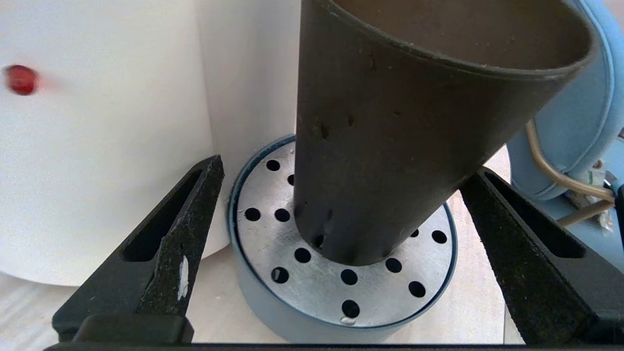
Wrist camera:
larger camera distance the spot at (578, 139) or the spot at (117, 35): the spot at (578, 139)
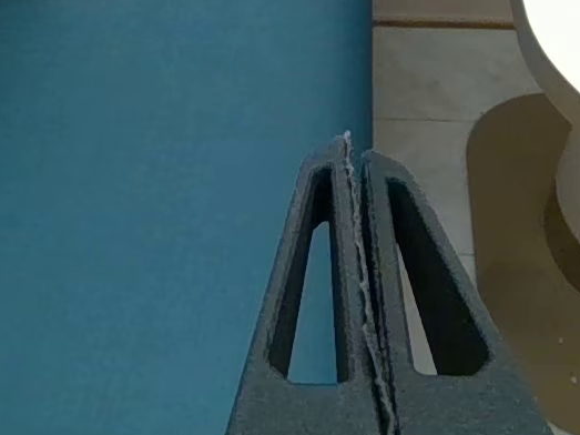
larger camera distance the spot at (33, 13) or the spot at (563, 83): the spot at (33, 13)
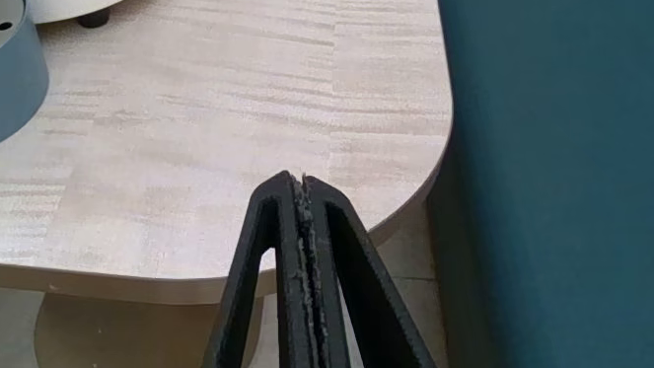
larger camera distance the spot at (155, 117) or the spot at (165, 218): the spot at (155, 117)
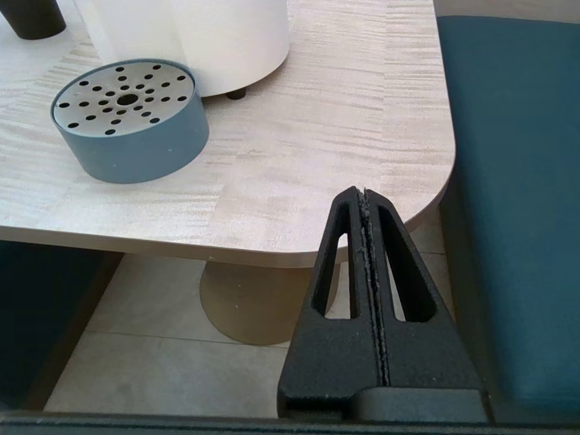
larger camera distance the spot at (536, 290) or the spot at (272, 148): the spot at (536, 290)
